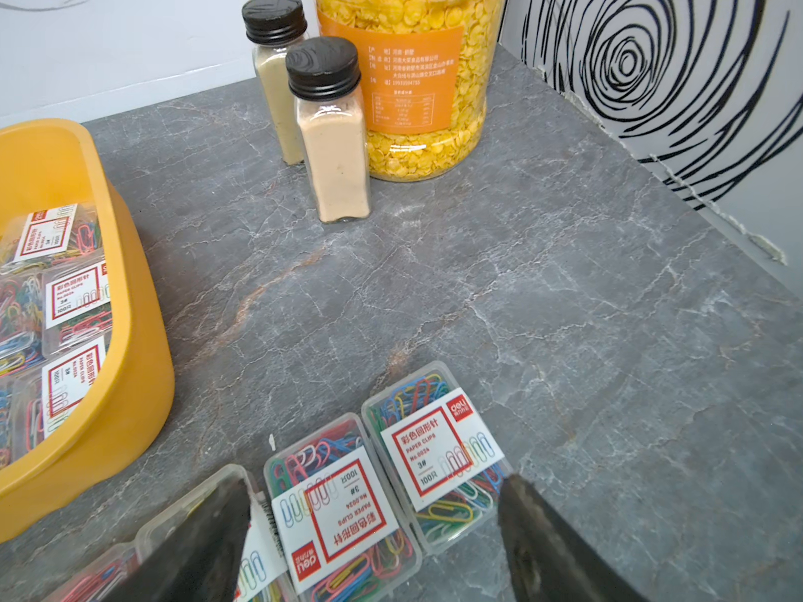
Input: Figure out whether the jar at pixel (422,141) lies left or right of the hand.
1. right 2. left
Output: 1
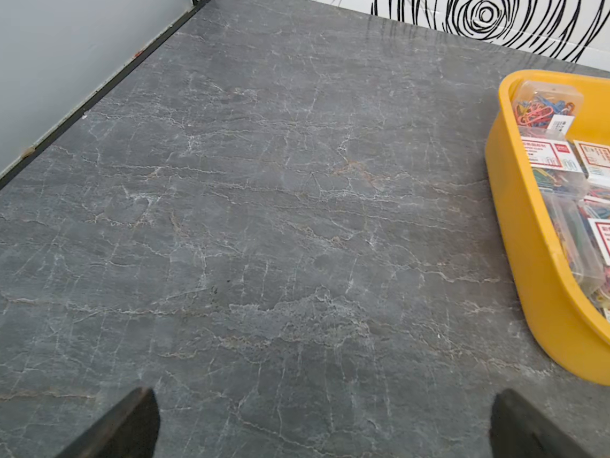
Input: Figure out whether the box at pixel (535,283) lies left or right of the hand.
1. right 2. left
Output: 1
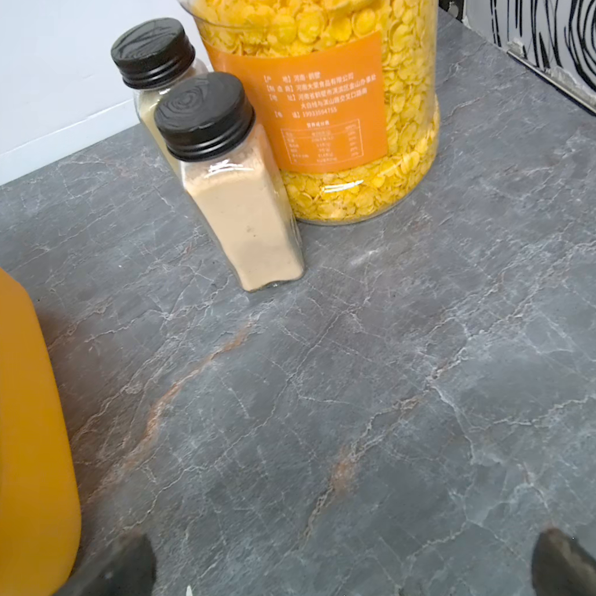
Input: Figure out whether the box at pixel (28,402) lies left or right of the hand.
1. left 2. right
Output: 1
